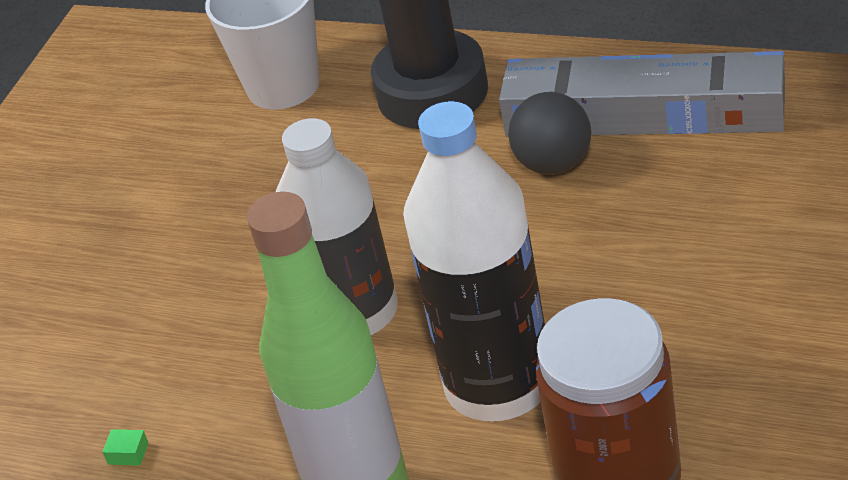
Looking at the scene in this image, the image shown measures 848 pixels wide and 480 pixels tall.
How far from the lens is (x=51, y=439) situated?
1124 millimetres

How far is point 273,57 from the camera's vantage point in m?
1.293

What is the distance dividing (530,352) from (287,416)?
0.536 ft

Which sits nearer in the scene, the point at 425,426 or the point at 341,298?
the point at 341,298

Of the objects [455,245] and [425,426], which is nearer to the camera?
[455,245]

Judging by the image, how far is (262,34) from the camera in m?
1.275

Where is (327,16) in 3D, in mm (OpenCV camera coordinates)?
(-157, -364, 2902)

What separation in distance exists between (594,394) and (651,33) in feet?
6.104

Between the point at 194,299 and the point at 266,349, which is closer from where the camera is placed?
the point at 266,349

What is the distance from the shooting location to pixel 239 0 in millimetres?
1334

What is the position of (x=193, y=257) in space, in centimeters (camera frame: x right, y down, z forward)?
(-15.9, 1.2, 122.9)

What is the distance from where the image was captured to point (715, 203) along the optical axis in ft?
3.879

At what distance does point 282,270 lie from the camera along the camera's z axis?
2.952 feet

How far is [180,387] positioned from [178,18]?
1.354ft

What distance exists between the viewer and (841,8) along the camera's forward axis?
8.847ft

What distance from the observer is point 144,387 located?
45.06 inches

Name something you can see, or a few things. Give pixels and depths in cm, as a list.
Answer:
- jar (607, 394): 92.9 cm
- cup (270, 49): 128.7 cm

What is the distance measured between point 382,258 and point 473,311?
12.9cm
